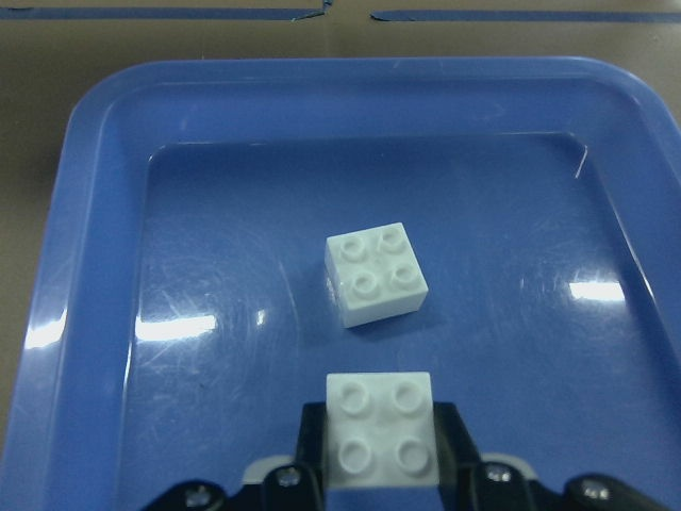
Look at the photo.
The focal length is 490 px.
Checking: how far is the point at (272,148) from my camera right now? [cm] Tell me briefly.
The point at (272,148) lies at roughly 24 cm from the camera.
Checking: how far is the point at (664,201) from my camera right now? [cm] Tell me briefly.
The point at (664,201) lies at roughly 21 cm from the camera.
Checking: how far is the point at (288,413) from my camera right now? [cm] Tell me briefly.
The point at (288,413) lies at roughly 18 cm from the camera.
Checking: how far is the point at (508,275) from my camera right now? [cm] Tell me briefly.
The point at (508,275) lies at roughly 21 cm from the camera.
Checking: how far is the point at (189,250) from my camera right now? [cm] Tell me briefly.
The point at (189,250) lies at roughly 21 cm from the camera.
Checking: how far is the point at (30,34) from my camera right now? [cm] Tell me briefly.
The point at (30,34) lies at roughly 27 cm from the camera.
